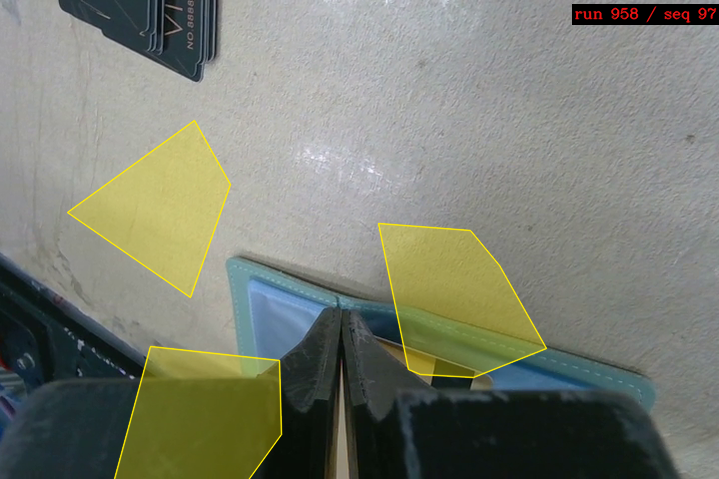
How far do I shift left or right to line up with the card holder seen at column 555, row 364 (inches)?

Around 2.6 in to the right.

